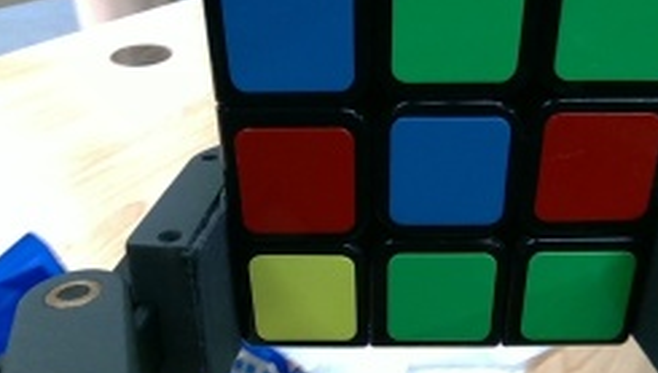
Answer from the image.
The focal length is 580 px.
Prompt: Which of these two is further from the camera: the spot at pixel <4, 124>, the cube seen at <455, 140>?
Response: the spot at pixel <4, 124>

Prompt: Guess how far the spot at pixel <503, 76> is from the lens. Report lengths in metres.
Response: approx. 0.07 metres

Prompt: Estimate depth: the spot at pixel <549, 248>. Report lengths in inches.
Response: approx. 3 inches

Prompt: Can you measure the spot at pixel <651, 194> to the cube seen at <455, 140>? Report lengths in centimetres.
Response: approx. 3 centimetres

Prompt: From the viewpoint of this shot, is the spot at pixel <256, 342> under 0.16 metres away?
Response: yes

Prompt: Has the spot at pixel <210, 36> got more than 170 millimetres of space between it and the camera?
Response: no

